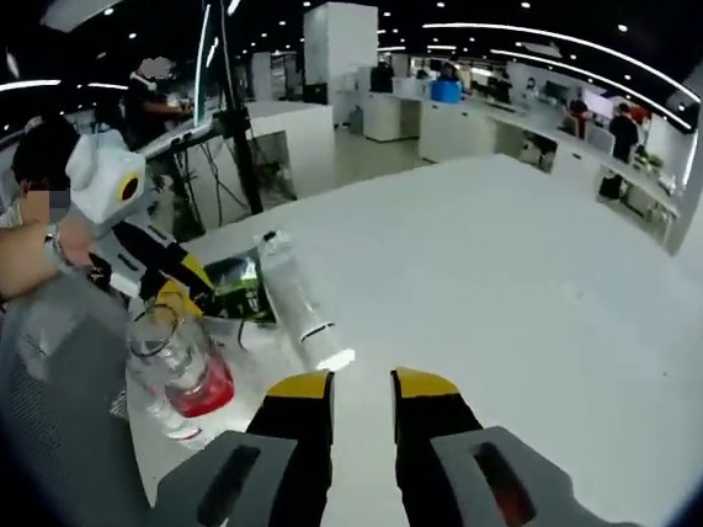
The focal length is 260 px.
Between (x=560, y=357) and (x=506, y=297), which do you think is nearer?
(x=560, y=357)

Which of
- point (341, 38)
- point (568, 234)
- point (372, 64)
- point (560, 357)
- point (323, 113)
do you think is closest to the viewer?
point (560, 357)

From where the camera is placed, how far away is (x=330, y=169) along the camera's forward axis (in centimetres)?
208.1

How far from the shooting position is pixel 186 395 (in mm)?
94

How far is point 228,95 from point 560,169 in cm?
218.0

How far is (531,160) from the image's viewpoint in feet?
8.56

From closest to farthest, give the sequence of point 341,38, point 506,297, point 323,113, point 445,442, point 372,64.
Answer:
point 445,442 < point 506,297 < point 323,113 < point 341,38 < point 372,64

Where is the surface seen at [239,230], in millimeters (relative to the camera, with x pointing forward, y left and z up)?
(441, 205, 58)

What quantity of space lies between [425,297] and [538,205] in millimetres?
438

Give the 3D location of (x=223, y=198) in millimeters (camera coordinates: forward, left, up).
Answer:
(1600, 887, 438)

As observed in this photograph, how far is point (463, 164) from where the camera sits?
683 millimetres

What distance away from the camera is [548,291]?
0.962ft

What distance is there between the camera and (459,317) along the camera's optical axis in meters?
0.28

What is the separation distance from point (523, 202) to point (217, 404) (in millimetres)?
648

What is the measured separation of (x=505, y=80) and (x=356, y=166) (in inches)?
155.24

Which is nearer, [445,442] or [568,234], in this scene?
[445,442]

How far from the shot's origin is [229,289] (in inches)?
12.74

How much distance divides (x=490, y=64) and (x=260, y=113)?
15.599ft

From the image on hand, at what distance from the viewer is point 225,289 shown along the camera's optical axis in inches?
12.76

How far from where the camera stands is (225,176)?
1.55 metres

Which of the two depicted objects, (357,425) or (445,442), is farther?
(357,425)

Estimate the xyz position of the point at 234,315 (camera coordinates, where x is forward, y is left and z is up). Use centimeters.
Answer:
(29.1, 14.3, -6.4)

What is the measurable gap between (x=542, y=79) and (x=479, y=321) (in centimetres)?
553.0
